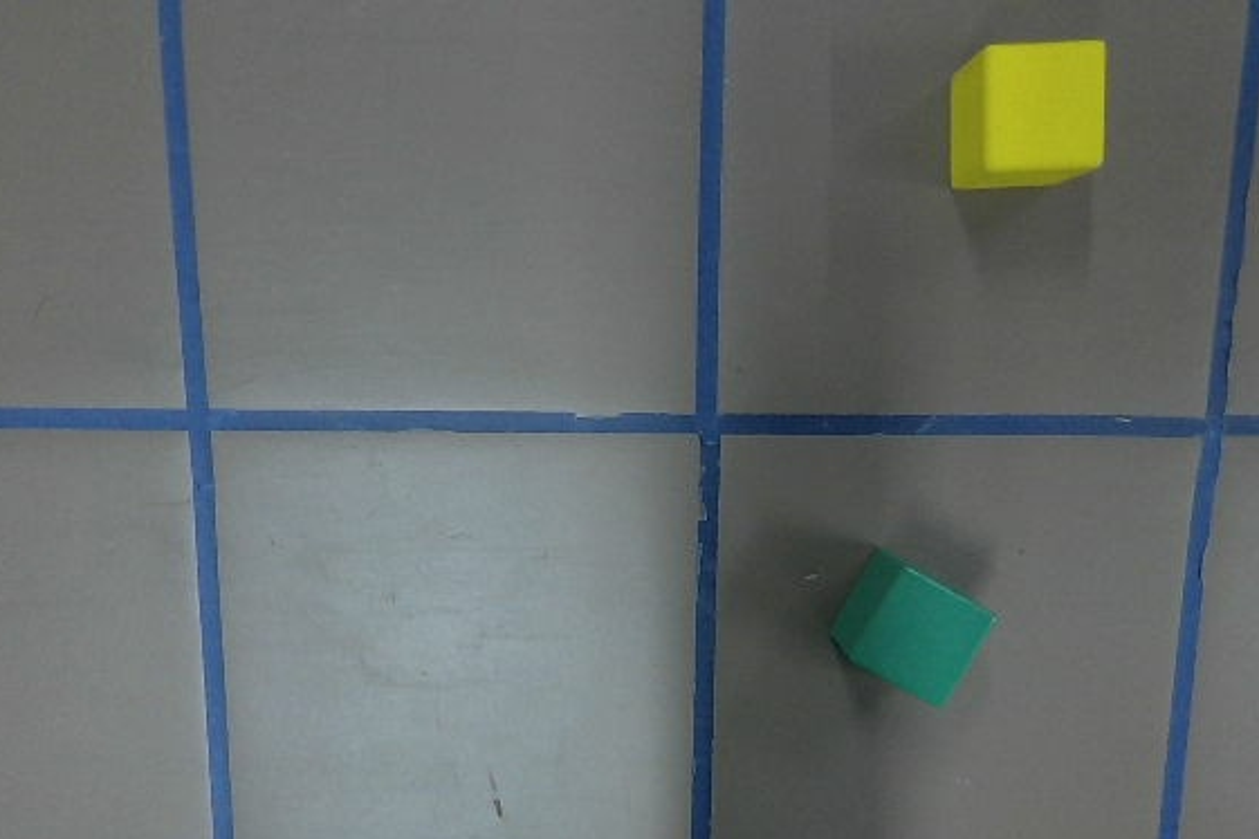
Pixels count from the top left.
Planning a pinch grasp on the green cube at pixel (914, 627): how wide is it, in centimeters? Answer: 6.6
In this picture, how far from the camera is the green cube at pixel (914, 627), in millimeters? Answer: 455
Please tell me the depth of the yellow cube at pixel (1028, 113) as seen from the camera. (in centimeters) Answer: 42.1
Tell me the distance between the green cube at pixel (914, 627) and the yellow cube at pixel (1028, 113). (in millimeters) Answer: 217
